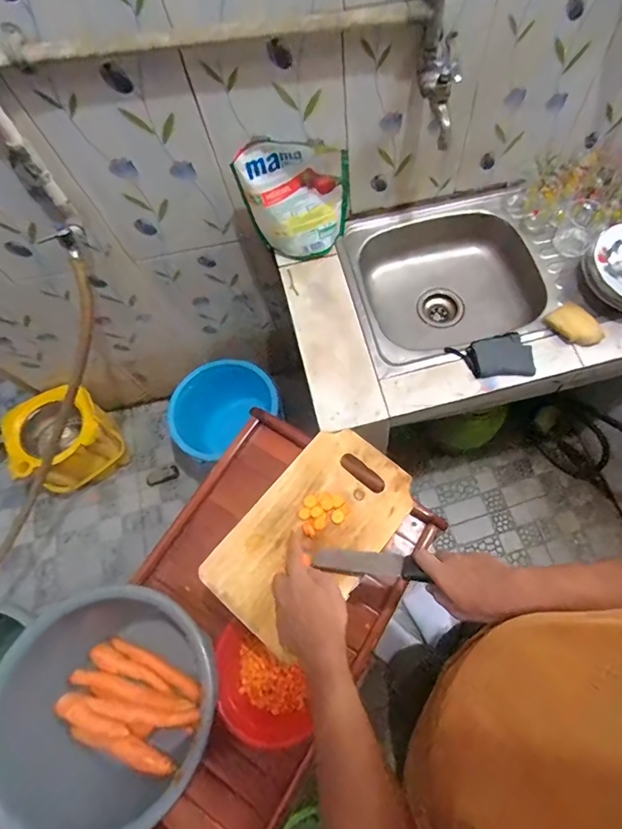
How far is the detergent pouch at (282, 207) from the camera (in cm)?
85.4
